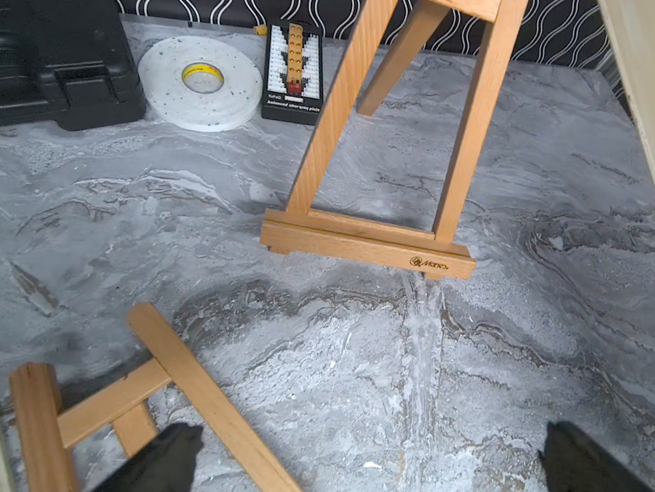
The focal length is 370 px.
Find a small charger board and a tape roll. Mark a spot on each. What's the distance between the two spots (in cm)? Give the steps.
Small charger board: pixel (292, 92), depth ≈ 41.0 cm
Tape roll: pixel (180, 63), depth ≈ 39.3 cm
Offset in the image plane ≈ 11.9 cm
Depth offset = 41.0 - 39.3 = 1.7 cm
Straight-line distance = √(offset in the image plane² + depth offset²) = √(11.9² + 1.7²) = 12.0 cm
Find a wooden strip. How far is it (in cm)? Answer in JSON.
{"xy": [150, 327], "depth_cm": 25.7}
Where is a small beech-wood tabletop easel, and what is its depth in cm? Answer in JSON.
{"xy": [296, 229], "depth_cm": 29.7}
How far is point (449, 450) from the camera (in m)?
0.313
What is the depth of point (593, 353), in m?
0.403
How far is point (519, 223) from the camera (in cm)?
45.6
